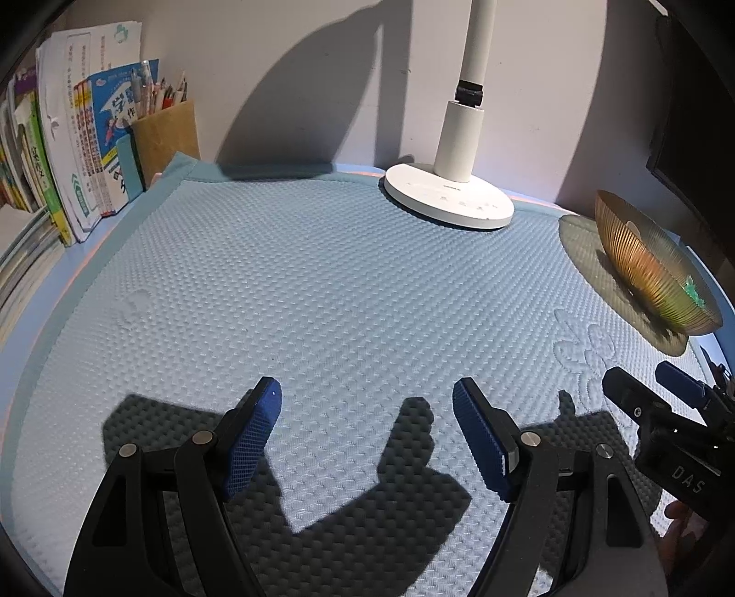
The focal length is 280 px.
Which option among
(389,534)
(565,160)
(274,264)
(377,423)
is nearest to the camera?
(389,534)

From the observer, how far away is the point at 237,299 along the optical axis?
0.169 metres

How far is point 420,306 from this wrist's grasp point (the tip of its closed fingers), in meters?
0.072

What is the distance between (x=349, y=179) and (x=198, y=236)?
183mm

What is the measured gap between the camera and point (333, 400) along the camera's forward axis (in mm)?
132

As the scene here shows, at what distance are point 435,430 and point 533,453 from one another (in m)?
0.067

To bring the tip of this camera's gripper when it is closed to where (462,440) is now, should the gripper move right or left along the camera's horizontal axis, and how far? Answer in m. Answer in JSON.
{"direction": "right", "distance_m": 0.048}

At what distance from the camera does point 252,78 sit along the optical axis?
0.271 m

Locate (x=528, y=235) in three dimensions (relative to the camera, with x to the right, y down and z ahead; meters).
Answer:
(0.185, -0.081, 0.275)

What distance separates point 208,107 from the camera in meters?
0.291

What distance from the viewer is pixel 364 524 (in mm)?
92

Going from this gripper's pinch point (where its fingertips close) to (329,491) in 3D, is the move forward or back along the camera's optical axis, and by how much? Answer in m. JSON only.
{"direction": "back", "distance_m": 0.029}

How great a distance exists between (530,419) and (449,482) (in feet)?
0.201

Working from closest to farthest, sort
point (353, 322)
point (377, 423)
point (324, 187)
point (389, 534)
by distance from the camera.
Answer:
point (389, 534)
point (377, 423)
point (353, 322)
point (324, 187)

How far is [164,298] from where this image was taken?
0.533 ft

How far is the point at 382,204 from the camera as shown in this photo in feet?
0.896

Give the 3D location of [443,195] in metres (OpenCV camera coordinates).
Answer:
(0.083, -0.118, 0.275)

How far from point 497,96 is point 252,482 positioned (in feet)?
1.574

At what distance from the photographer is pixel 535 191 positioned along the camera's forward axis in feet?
1.274

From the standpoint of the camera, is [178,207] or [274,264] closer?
[274,264]

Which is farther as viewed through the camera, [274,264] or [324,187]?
[324,187]

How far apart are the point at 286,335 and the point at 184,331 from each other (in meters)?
0.067

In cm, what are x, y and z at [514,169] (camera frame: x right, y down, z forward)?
(23.8, -21.9, 36.6)

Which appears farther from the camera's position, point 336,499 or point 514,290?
point 514,290

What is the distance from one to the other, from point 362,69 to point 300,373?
373 mm

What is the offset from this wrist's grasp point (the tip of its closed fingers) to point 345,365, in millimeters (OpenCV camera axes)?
(-10, -4, 16)

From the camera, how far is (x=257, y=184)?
0.284 metres
